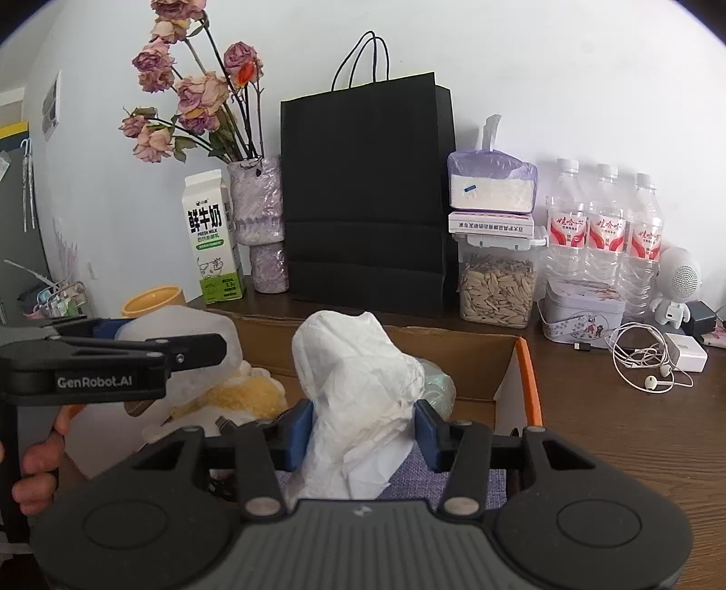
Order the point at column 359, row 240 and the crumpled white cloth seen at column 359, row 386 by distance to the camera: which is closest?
the crumpled white cloth seen at column 359, row 386

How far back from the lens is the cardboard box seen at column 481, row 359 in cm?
27.0 cm

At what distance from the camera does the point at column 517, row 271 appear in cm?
37.8 cm

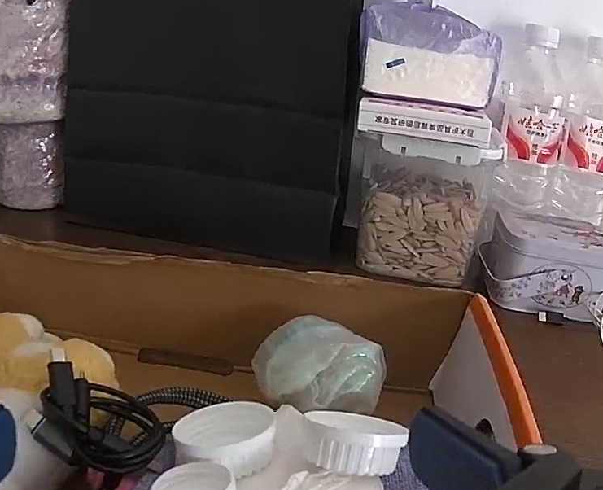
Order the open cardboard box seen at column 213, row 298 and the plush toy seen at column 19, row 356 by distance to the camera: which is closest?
the plush toy

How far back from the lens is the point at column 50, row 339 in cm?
28.0 cm

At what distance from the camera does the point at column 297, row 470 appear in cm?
20.7 cm

